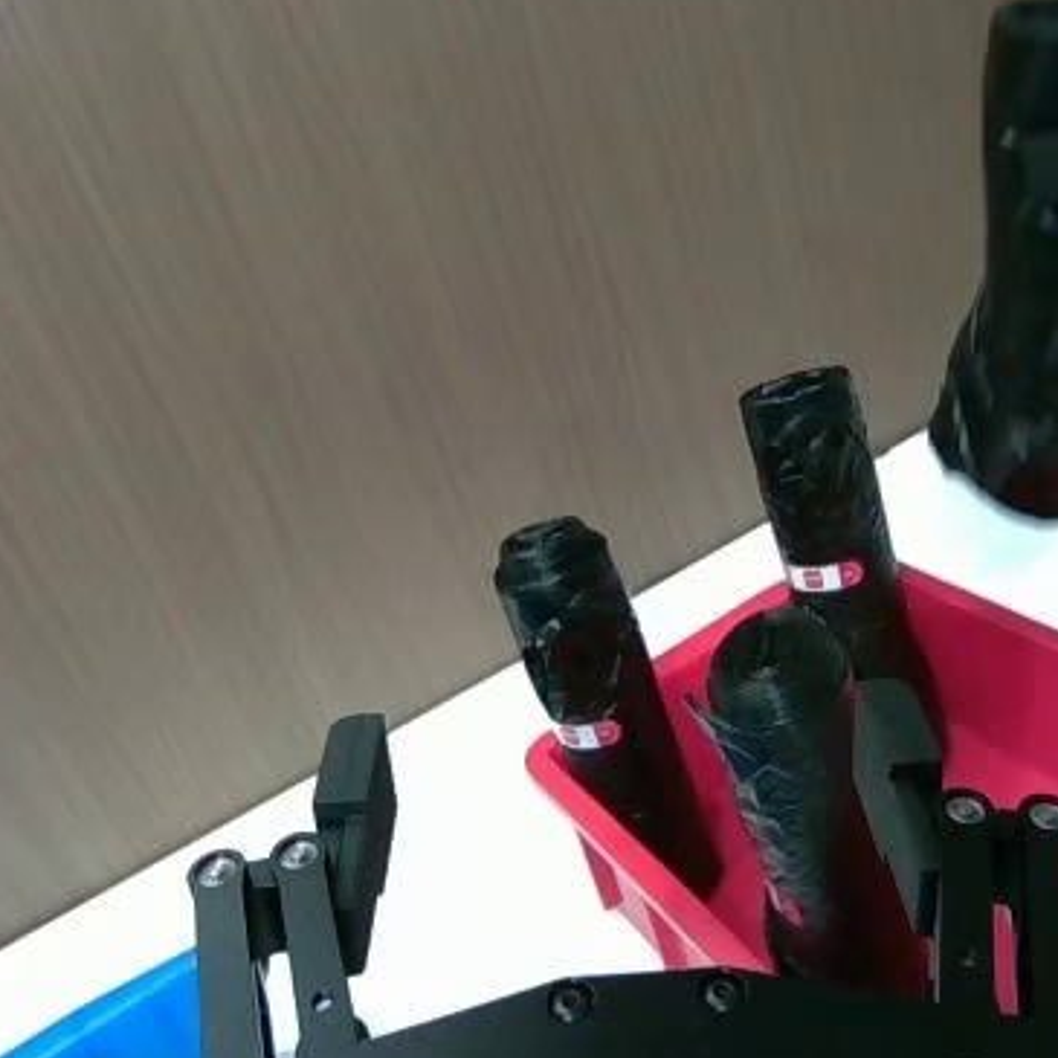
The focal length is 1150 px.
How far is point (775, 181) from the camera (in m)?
0.64
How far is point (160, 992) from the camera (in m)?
0.38
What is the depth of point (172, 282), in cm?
51.0
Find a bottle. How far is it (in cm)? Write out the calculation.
Position in the image: (560, 592)
Edges: (558, 731), (658, 693)
Apparent size = sqrt((658 - 558)^2 + (731 - 693)^2) = 107 px
Real size: about 3.8 cm
Depth = focal length * real size / apparent size = 1150 * 3.8 / 107 = 40.8 cm
